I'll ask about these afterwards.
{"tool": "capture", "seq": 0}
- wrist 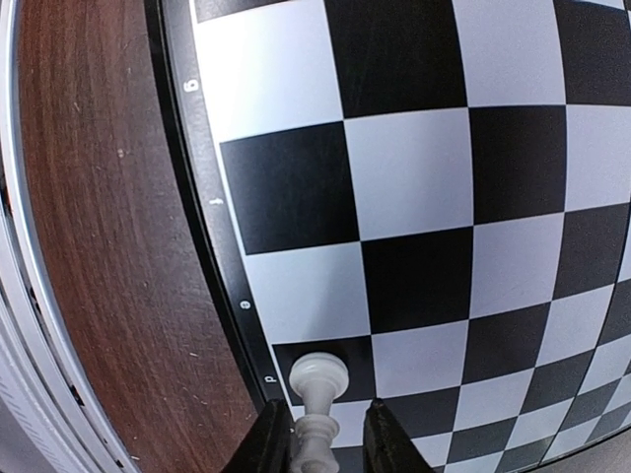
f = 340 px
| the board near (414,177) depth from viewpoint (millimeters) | 81 |
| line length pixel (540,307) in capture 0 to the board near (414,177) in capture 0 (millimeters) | 64 |
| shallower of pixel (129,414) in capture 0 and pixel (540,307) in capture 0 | pixel (540,307) in capture 0 |
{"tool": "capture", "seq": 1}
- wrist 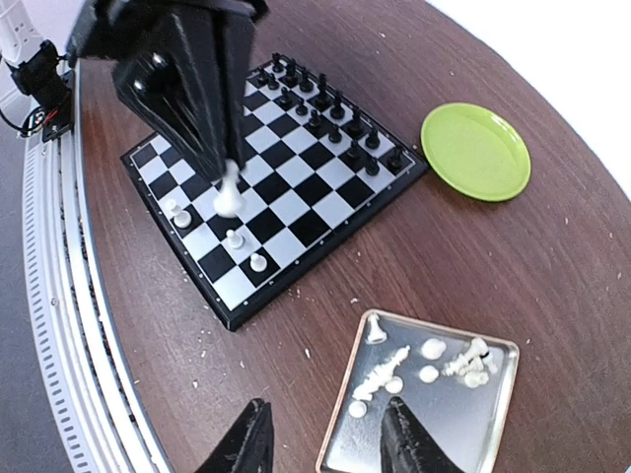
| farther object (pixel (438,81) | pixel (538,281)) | pixel (438,81) |
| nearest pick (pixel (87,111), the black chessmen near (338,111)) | black chessmen near (338,111) |
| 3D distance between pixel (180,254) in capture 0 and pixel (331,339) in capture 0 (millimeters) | 59 |
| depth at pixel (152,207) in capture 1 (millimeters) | 353 |
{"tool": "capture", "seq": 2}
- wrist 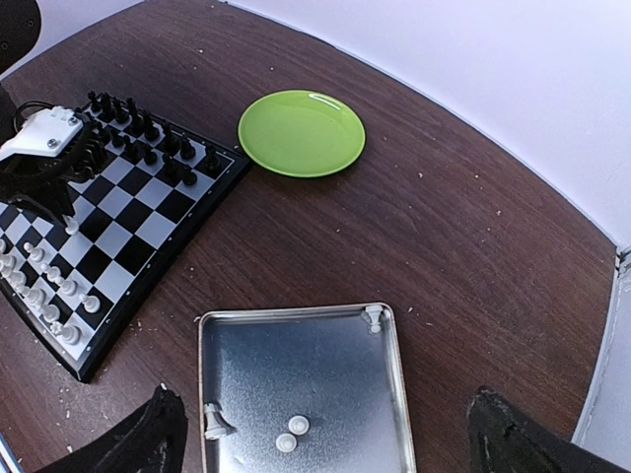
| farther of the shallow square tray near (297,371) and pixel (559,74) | pixel (559,74) |
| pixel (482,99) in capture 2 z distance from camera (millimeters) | 451 |
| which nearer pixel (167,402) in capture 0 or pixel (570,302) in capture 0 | pixel (570,302) in capture 0 |
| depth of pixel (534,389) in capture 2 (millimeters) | 272 |
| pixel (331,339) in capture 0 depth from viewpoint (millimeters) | 100 |
